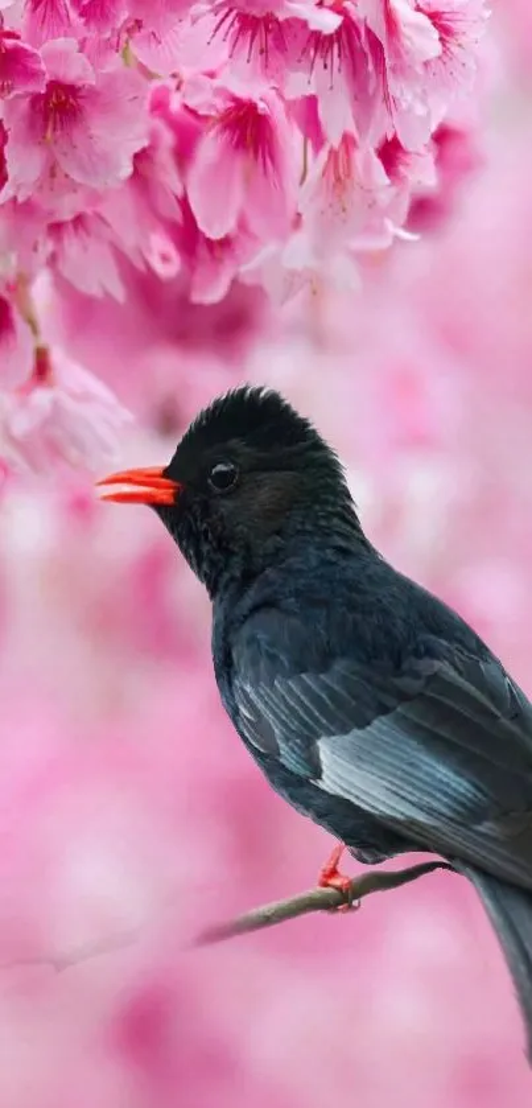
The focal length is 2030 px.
Is the spot at 135,329 more distant from the camera than 11 inches? Write 1 for yes and 0 for no.
=> 1
Is the separation between the pink blossom at pixel 243,163 and the camera under 10 inches? Write 1 for yes and 0 for no.
=> 0
Please tell me the depth of the spot at 203,156 as seen from the camera. Answer in inches.
=> 15.3 inches
Is the spot at 409,814 in front of the spot at 335,925, as seen from the camera? Write 1 for yes and 0 for no.
=> 1
In this picture, how far from the camera is the thin branch at pixel 314,901? Answer in inches.
=> 16.8 inches
What's the distance between the thin branch at pixel 314,901 and the pink blossom at pixel 243,163? Answer in inches.
=> 6.0 inches
Could you tell me how far apart the spot at 203,156 and the spot at 135,329 really are? Answer in inches.
=> 2.6 inches
